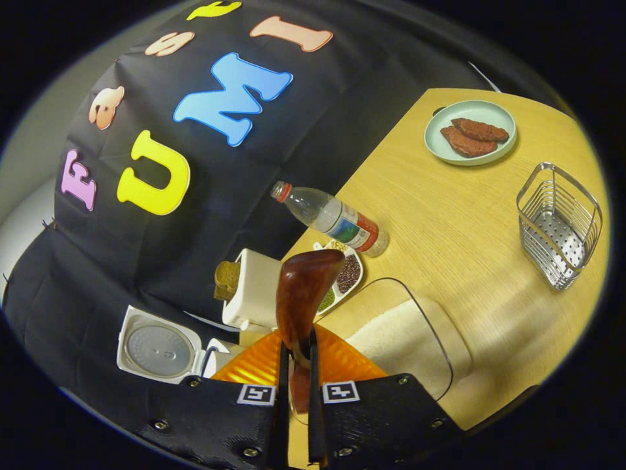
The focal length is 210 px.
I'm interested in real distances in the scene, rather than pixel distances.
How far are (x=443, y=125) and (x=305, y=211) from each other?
373mm

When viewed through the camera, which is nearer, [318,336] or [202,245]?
[318,336]

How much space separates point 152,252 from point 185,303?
1.280ft

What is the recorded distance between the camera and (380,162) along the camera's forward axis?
0.517 m

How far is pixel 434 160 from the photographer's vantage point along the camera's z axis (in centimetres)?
34.9

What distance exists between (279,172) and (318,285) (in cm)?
65.3

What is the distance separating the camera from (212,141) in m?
0.578

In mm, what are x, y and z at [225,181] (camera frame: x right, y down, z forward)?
(-300, -212, 667)

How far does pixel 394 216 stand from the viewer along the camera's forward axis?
0.393m

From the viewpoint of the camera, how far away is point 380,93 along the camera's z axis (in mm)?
519

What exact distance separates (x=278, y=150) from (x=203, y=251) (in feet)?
1.836

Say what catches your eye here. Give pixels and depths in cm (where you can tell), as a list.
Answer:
- wooden spoon (302, 294): 8.9 cm
- chopstick holder (559, 225)
- round pale-green plate (438, 147): 32.8 cm
- white divided dish (344, 274)

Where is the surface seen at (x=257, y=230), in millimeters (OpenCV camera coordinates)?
(-212, -19, 794)

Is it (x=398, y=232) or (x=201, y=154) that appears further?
(x=201, y=154)

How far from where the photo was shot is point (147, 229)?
26.69 inches

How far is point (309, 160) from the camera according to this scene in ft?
2.167

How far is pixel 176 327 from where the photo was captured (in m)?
0.427

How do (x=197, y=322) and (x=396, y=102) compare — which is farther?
(x=197, y=322)
